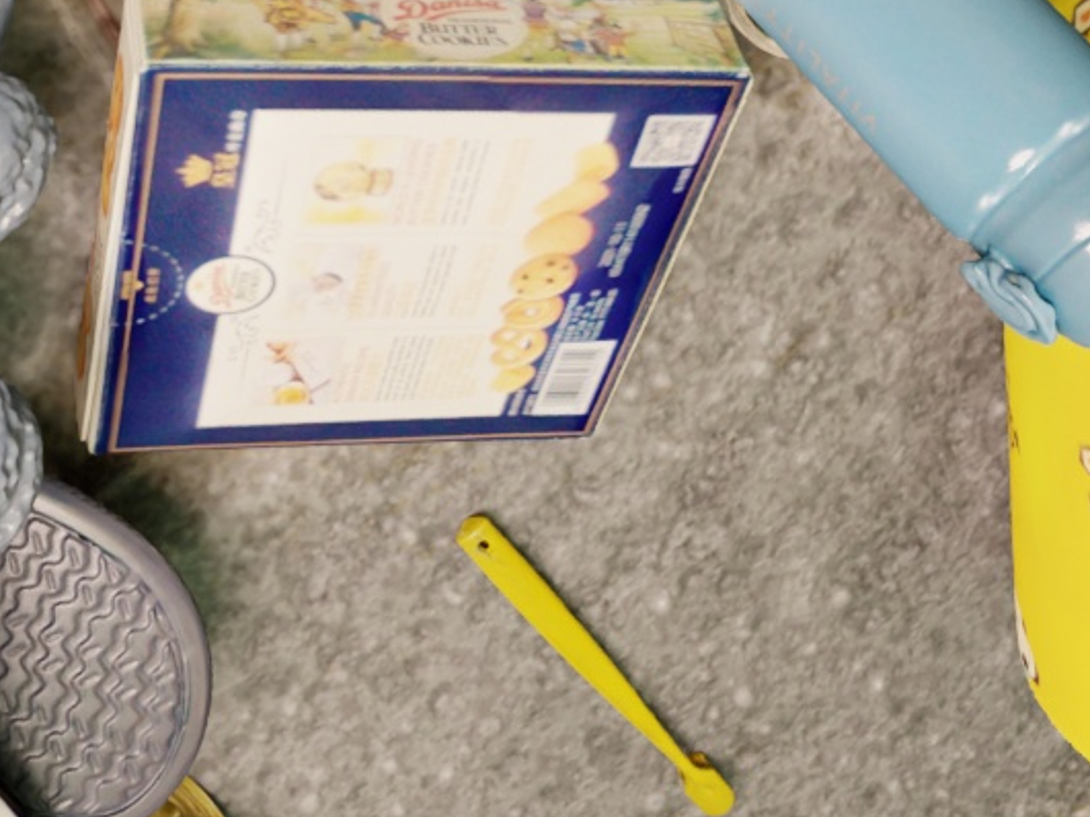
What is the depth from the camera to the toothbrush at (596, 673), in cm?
75.2
